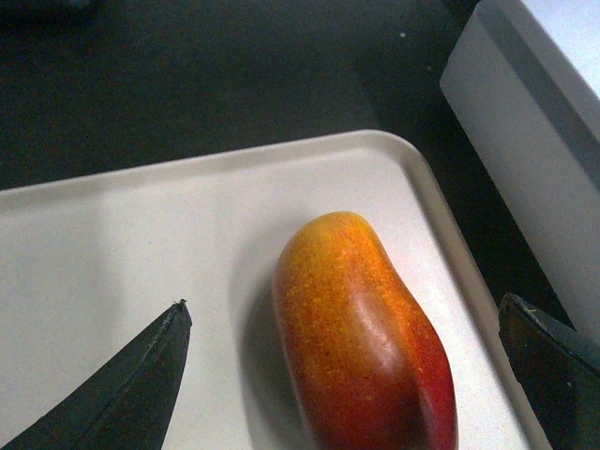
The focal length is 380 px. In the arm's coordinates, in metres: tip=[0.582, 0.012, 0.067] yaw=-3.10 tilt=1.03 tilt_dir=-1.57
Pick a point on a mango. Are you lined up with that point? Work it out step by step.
Mango: at (362, 338)
Spot straight below the gripper: (332, 341)
Gap right in the image ≈ 0.010 m
Gap up in the image ≈ 0.001 m
Image right, in the arm's axes = (cos(yaw), sin(yaw)) = (cos(-3.10), sin(-3.10)) = (-0.999, -0.042)
Image up, in the arm's axes = (-sin(yaw), cos(yaw)) = (0.042, -0.999)
Move = gap right * image right + gap up * image up = 0.010 * (-0.999, -0.042) + 0.001 * (0.042, -0.999) = (-0.010, -0.001) m
New position = tip + move = (0.582, 0.012) + (-0.010, -0.001) = (0.572, 0.011) m
Distance to move = sqrt((-0.010)^2 + (-0.001)^2) = 0.010 m
Lined up (within 0.02 m)? 0.010 < 0.02, so yes
